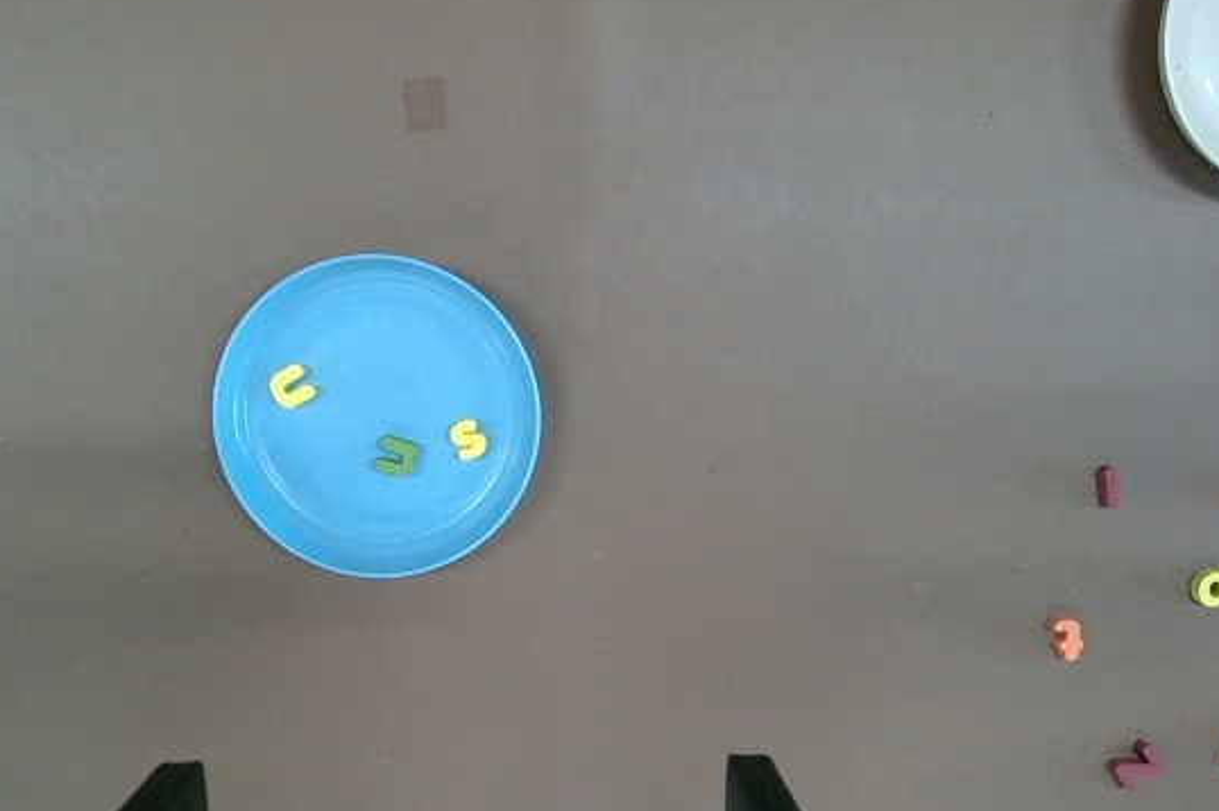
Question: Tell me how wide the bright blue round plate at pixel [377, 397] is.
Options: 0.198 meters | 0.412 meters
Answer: 0.198 meters

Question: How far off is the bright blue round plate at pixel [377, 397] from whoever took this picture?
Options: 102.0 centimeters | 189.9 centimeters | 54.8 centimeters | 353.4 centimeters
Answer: 54.8 centimeters

